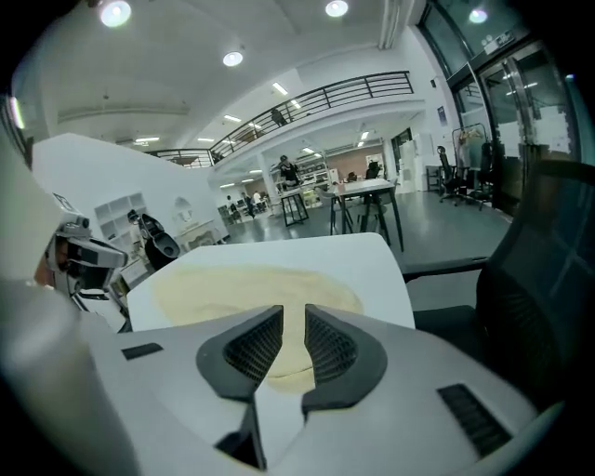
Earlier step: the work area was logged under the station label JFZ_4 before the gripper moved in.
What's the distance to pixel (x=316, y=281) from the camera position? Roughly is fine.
30 centimetres.

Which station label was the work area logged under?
The work area was logged under station label JFZ_4.

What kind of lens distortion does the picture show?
Wide-angle fisheye distortion

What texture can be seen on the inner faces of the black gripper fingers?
They have a ridged, grid-like texture.

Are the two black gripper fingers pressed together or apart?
Apart

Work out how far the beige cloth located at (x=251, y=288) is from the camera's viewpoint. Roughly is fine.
33 centimetres.

